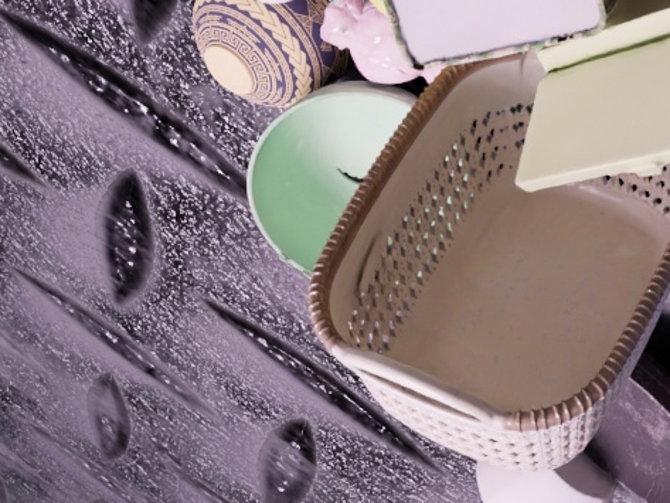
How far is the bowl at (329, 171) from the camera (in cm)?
89.5
